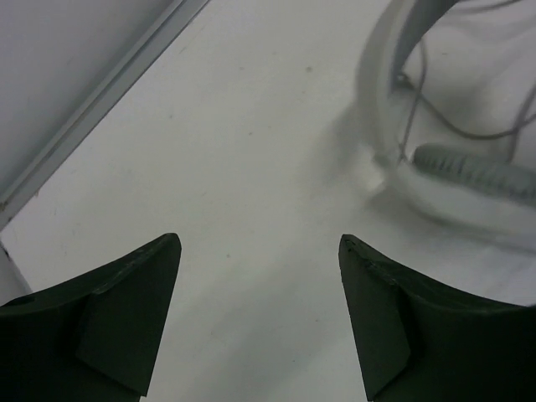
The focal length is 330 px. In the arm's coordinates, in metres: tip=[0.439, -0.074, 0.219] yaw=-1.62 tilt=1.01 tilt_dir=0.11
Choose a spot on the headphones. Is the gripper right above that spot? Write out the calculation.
Headphones: at (456, 186)
Going straight down, the gripper lands at: (312, 237)
Gap right in the picture ≈ 0.125 m
Gap up in the picture ≈ 0.039 m
Picture right, in the arm's axes = (cos(yaw), sin(yaw)) = (cos(-1.62), sin(-1.62)) = (-0.049, -0.999)
Picture up, in the arm's axes = (-sin(yaw), cos(yaw)) = (0.999, -0.049)
Move = gap right × picture right + gap up × picture up = 0.125 × (-0.049, -0.999) + 0.039 × (0.999, -0.049) = (0.033, -0.127) m
New position = tip + move = (0.439, -0.074) + (0.033, -0.127) = (0.472, -0.201) m
Distance to move = √(0.033² + (-0.127)²) = 0.131 m
Lined up (within 0.02 m)? 0.131 ≥ 0.02, so no
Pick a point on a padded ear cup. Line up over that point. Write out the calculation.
Padded ear cup: at (492, 177)
Going straight down, the gripper lands at: (312, 237)
Gap right in the picture ≈ 0.148 m
Gap up in the picture ≈ 0.043 m
Picture right, in the arm's axes = (cos(yaw), sin(yaw)) = (cos(-1.62), sin(-1.62)) = (-0.049, -0.999)
Picture up, in the arm's axes = (-sin(yaw), cos(yaw)) = (0.999, -0.049)
Move = gap right × picture right + gap up × picture up = 0.148 × (-0.049, -0.999) + 0.043 × (0.999, -0.049) = (0.036, -0.150) m
New position = tip + move = (0.439, -0.074) + (0.036, -0.150) = (0.475, -0.224) m
Distance to move = √(0.036² + (-0.150)²) = 0.154 m
Lined up before the move (within 0.02 m)? 0.154 ≥ 0.02, so no
